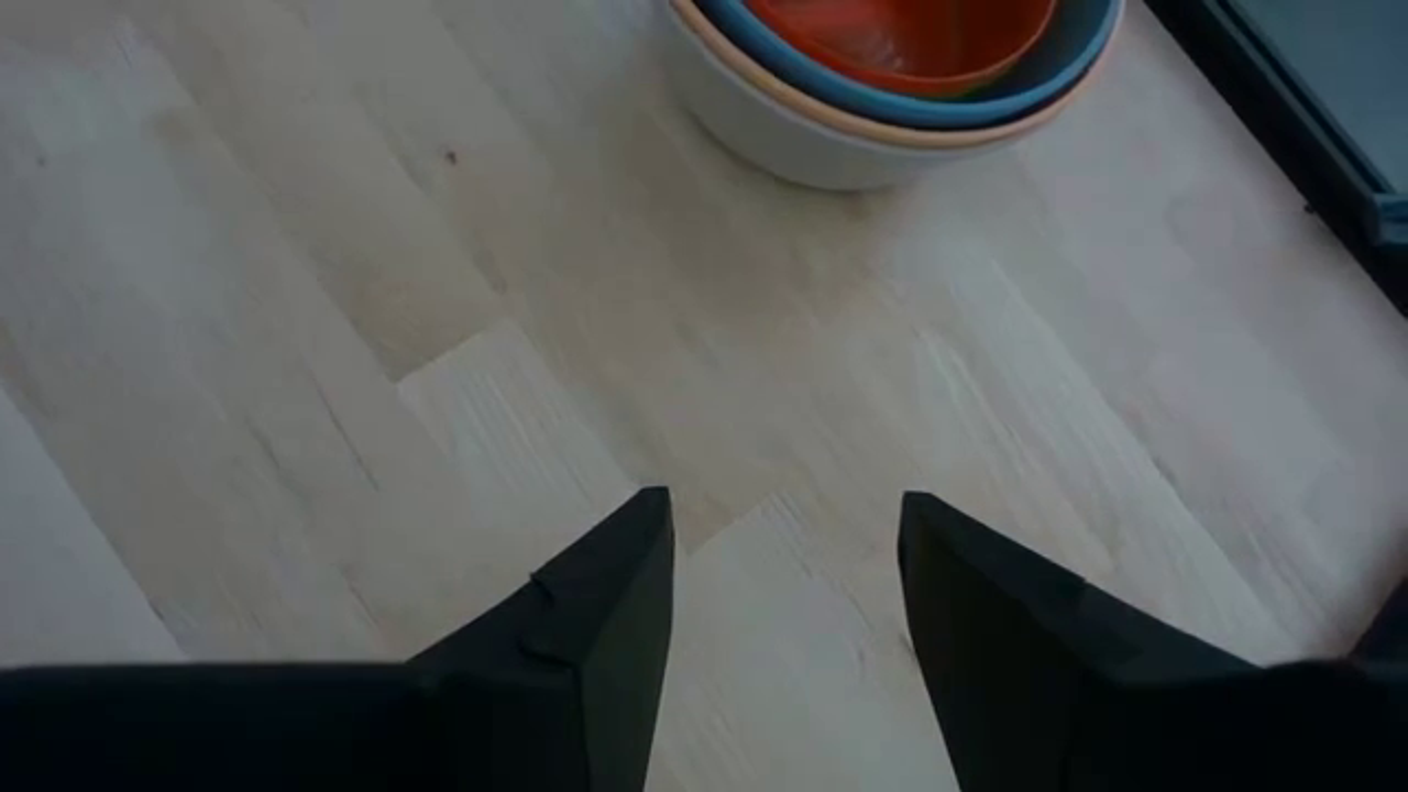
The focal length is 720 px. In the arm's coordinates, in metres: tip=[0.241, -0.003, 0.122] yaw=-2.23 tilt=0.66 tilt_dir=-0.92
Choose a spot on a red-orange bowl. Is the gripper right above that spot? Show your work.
Red-orange bowl: at (905, 34)
Spot straight below the gripper: (664, 563)
Error right in the image ~ 0.091 m
Error up in the image ~ 0.207 m
Image right, in the arm's axes = (cos(yaw), sin(yaw)) = (cos(-2.23), sin(-2.23)) = (-0.612, -0.790)
Image up, in the arm's axes = (-sin(yaw), cos(yaw)) = (0.790, -0.612)
Move = error right * image right + error up * image up = 0.091 * (-0.612, -0.790) + 0.207 * (0.790, -0.612) = (0.108, -0.199) m
New position = tip + move = (0.241, -0.003) + (0.108, -0.199) = (0.349, -0.202) m
Distance to move = sqrt(0.108**2 + (-0.199)**2) = 0.226 m
Lined up (within 0.02 m)? 0.226 >= 0.02, so no
